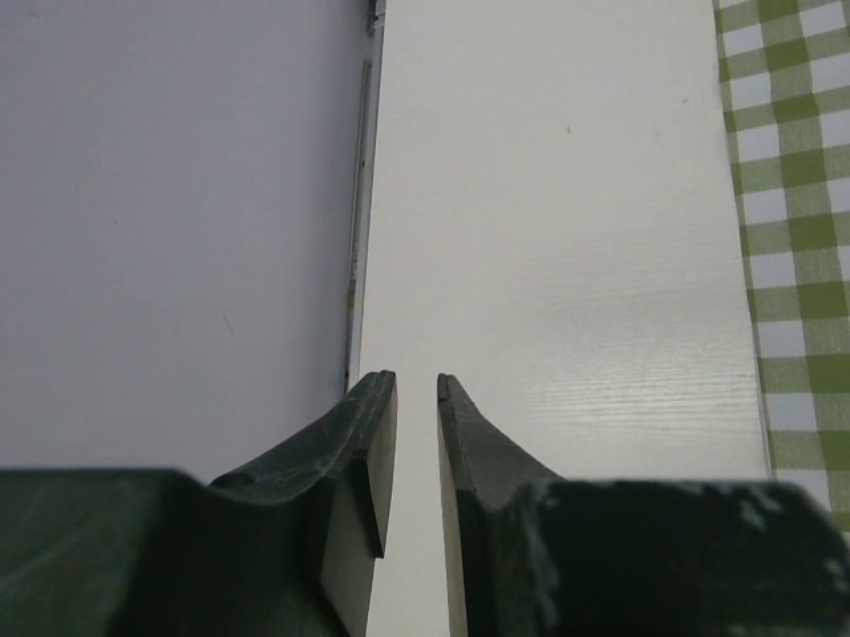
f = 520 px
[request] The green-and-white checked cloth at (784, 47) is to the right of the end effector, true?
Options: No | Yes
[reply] Yes
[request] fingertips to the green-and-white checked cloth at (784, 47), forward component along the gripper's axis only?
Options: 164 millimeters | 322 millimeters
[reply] 322 millimeters
